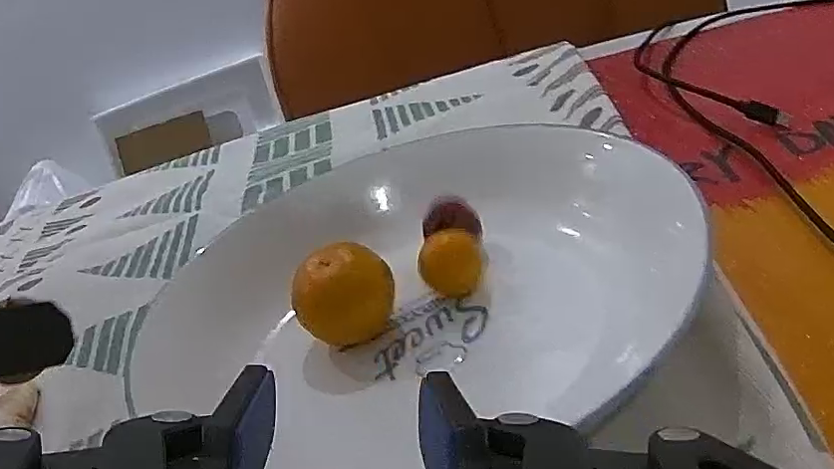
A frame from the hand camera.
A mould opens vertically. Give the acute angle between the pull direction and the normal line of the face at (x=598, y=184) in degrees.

40

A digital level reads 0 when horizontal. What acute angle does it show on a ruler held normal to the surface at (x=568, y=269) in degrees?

72

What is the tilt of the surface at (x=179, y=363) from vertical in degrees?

47

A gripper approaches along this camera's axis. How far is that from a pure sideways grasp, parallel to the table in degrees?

29

